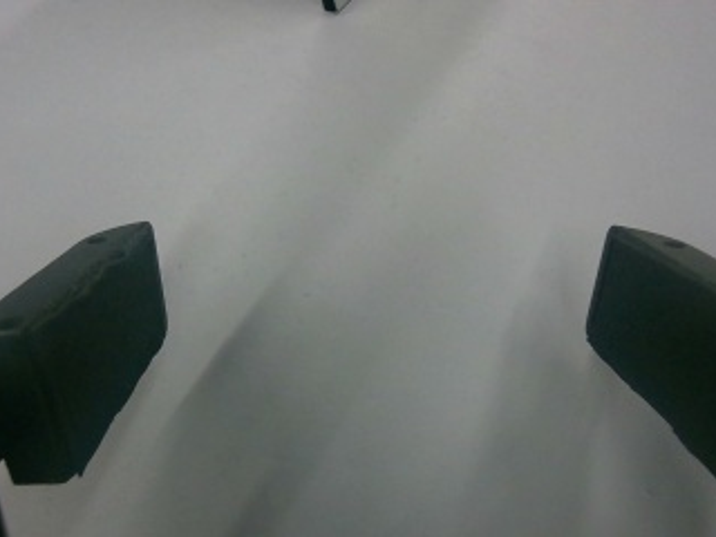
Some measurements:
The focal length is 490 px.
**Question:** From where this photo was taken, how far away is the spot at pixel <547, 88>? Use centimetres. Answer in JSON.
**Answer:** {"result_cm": 14.2}

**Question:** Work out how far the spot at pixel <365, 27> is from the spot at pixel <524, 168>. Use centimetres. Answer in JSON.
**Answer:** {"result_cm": 7.2}

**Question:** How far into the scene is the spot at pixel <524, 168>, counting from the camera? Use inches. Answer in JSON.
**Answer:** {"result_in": 5.1}

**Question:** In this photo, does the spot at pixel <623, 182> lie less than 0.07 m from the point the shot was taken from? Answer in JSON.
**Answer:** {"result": false}

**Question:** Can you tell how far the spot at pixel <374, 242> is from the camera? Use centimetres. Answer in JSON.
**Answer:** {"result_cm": 12.2}

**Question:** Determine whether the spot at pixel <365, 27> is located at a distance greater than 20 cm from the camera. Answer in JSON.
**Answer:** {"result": false}

